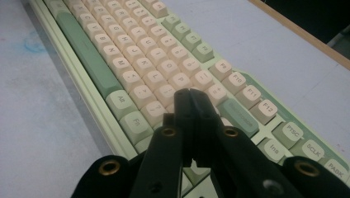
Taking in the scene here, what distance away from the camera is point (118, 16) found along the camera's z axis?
203 mm

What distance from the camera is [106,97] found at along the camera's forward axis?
147mm

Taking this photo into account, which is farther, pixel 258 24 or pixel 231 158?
pixel 258 24

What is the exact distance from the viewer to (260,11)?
1.226 feet

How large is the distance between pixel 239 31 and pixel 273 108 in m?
0.194

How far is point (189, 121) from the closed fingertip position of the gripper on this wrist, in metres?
0.032

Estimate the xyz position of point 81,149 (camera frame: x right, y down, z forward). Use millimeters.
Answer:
(-73, 39, 140)

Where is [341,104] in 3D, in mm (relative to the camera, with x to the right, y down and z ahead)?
(233, 8, 249)

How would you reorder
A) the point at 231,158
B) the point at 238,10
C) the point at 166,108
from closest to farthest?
1. the point at 231,158
2. the point at 166,108
3. the point at 238,10

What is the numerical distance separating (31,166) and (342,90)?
1.274ft

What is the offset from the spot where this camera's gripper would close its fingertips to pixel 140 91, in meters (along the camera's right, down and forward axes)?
(-0.037, -0.012, 0.036)

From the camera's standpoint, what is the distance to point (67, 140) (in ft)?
0.465

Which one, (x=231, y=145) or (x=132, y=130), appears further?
(x=132, y=130)

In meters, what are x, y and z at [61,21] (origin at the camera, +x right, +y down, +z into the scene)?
(-0.116, -0.079, 0.182)

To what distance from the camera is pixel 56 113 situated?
152 mm

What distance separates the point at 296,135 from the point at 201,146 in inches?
4.32

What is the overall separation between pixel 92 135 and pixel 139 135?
4.8 cm

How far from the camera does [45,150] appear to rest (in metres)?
0.134

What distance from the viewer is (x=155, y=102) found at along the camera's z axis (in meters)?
0.145

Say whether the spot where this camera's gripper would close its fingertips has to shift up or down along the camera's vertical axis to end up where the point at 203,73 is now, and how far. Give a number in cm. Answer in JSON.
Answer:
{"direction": "up", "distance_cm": 3.1}

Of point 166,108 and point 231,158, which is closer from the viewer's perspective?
point 231,158

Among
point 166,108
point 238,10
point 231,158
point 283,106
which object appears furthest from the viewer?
point 238,10

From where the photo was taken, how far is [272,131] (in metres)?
0.156

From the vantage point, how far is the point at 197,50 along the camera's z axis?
188mm

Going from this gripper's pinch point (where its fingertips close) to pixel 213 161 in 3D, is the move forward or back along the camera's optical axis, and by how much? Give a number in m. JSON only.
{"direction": "back", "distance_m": 0.035}

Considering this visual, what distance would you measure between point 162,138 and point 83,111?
0.118 m
